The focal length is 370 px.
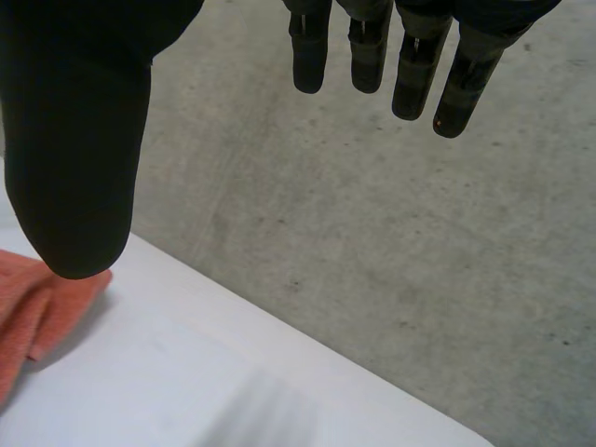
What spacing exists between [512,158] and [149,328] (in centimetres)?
60.3

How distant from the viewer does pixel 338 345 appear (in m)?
0.673

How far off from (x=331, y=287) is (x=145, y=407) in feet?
1.239

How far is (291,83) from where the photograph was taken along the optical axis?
657 millimetres

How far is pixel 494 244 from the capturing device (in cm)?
59.9

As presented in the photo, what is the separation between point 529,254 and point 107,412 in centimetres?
62.0

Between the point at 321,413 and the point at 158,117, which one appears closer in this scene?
the point at 321,413

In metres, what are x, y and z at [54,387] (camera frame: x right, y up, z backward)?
(-0.226, -0.158, -0.342)

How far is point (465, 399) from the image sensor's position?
2.062ft

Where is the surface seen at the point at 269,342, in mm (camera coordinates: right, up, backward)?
(-41, -201, -604)

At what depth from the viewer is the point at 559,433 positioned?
0.598m

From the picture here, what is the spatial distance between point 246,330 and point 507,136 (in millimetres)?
525

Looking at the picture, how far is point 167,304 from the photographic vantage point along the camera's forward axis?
0.567 metres

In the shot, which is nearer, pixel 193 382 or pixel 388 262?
pixel 193 382

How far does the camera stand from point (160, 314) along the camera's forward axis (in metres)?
0.534

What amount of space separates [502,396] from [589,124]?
0.459m

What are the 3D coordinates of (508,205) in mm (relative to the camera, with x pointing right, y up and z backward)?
(347, 24, -590)

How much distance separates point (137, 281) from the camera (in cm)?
59.0

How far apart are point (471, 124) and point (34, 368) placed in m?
0.662

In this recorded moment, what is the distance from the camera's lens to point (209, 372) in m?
0.460

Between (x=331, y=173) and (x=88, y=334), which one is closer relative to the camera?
(x=88, y=334)
